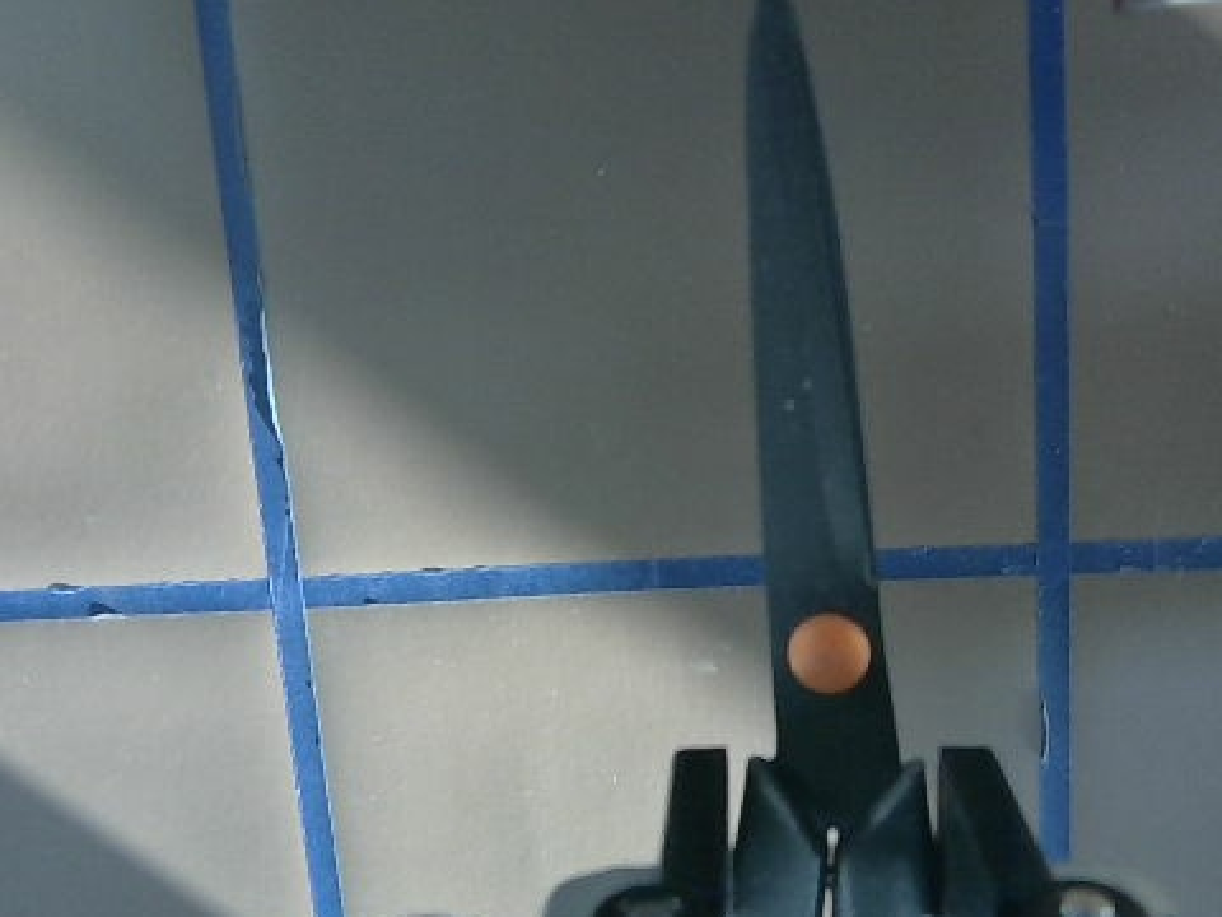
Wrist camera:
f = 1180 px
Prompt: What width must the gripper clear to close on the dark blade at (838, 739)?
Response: 1.2 cm

